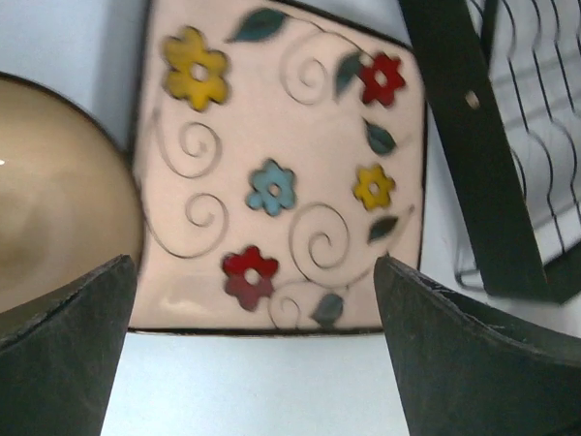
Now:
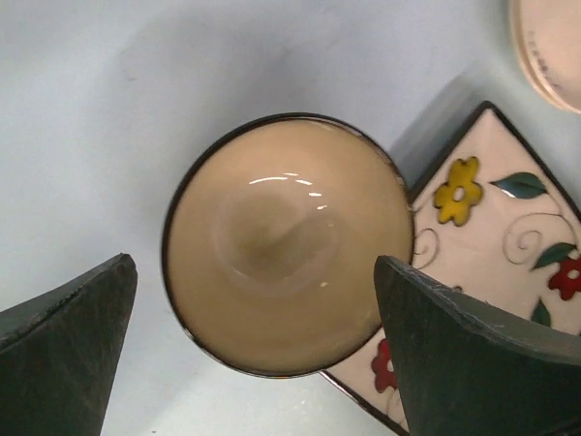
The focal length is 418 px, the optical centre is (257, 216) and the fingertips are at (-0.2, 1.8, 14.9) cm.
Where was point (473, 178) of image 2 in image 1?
[204, 47]
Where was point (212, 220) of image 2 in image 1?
out of view
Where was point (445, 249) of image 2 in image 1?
[226, 133]
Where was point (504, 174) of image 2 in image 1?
[234, 25]
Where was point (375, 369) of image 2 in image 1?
[231, 291]
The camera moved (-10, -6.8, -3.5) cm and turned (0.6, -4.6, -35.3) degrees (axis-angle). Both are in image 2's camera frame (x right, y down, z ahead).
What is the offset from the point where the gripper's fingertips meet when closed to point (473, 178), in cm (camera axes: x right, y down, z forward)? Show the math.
Match in image 1: (204, 47)
Lens distortion: small
With the camera's turn undone = (204, 47) rotated by (-0.6, 4.6, 35.3) degrees = (342, 62)
Shift in x = 342 - 473 = -131 px
Pixels from centre = 342 - 257 = 85 px
Depth = (focal length * move right - pixels from centre * move ahead) / shift = (418 * (-10) - 85 * (-3.5)) / (-131) = (-4180 - (-297.5)) / (-131) = -3882.5 / (-131) = 29.6 cm
Right of the camera ≈ 15.5 cm
Down from the camera ≈ -2.7 cm
From the fingertips = (right, down, depth) - fingertips = (15.5, -2.7, 29.6) - (-0.2, 1.8, 14.9) = (15.7, -4.5, 14.7) cm
Between the fingers? no
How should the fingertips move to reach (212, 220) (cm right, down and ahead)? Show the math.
Match in image 1: out of view, so can't triangulate
Estimated depth ≈ 22.8 cm
Right of the camera = (x - centre x) * depth / focal length = (212 - 257) * 22.8 / 418 = -2.5 cm
Down from the camera = (y - centre y) * depth / focal length = (220 - 216) * 22.8 / 418 = 0.2 cm
From the fingertips = (right, down, depth) - fingertips = (-2.5, 0.2, 22.8) - (-0.2, 1.8, 14.9) = (-2.3, -1.6, 7.9) cm
Between the fingers? no
